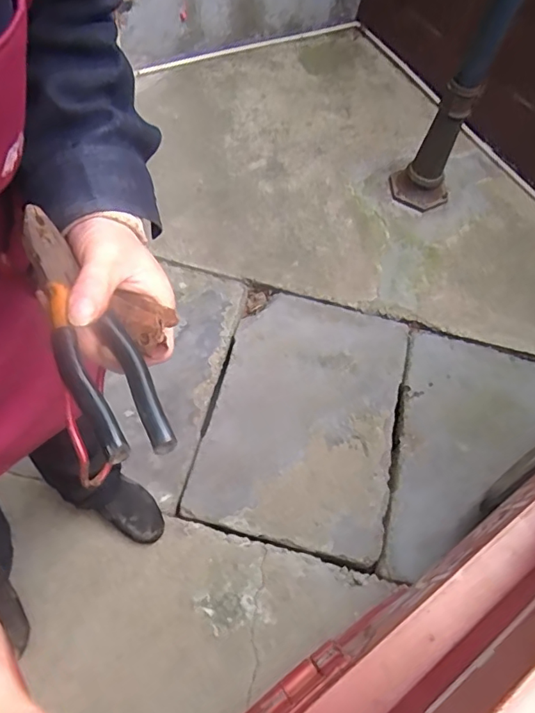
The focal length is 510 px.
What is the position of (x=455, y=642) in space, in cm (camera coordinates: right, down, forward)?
(14.9, 22.7, 40.4)

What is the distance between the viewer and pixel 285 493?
1219mm

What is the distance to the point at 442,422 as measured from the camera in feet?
4.466

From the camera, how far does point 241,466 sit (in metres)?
1.256

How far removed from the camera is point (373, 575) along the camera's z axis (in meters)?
1.175

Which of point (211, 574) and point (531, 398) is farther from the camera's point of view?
point (531, 398)

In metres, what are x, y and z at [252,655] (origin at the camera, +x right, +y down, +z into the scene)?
(-0.031, 0.611, 1.044)

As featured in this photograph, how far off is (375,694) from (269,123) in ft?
6.350

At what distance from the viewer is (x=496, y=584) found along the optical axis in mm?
438

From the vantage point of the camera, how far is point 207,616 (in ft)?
3.511

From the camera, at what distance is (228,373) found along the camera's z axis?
1378 mm

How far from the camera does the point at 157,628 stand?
1.065m

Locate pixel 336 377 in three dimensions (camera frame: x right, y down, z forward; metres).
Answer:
(0.190, 0.059, 1.397)

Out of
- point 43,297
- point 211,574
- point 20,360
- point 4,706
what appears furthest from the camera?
point 211,574

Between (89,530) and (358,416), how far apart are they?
2.315ft

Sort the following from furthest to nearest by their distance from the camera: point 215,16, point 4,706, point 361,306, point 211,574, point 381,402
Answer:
point 215,16, point 361,306, point 381,402, point 211,574, point 4,706

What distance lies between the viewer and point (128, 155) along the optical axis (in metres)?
0.385

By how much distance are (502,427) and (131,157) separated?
1.292 m

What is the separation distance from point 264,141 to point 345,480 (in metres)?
1.312

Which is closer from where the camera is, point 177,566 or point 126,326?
point 126,326

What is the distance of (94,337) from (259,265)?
4.244 ft

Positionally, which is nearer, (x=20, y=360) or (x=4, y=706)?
(x=4, y=706)

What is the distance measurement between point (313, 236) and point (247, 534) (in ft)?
3.136
